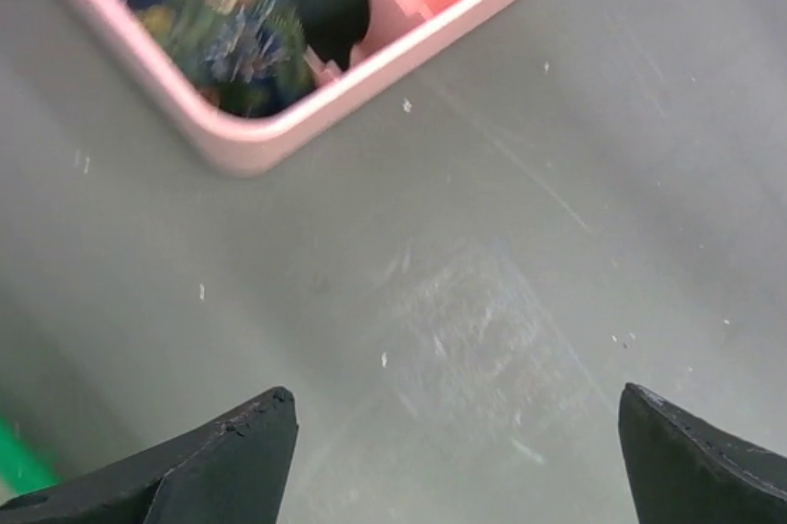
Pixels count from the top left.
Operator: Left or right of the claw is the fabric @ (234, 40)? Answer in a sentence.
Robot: From the hand's current position, the fabric @ (234, 40) is to the left.
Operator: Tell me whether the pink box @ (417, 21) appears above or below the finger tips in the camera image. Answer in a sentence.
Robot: The pink box @ (417, 21) appears above the finger tips in the camera image.
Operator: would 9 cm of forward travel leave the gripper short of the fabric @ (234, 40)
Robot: yes
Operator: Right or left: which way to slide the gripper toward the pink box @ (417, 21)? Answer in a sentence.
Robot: From the hand's current position, the pink box @ (417, 21) is to the left.
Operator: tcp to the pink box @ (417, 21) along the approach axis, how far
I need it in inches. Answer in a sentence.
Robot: The along-axis distance from the fingertips to the pink box @ (417, 21) works out to 8.6 in.
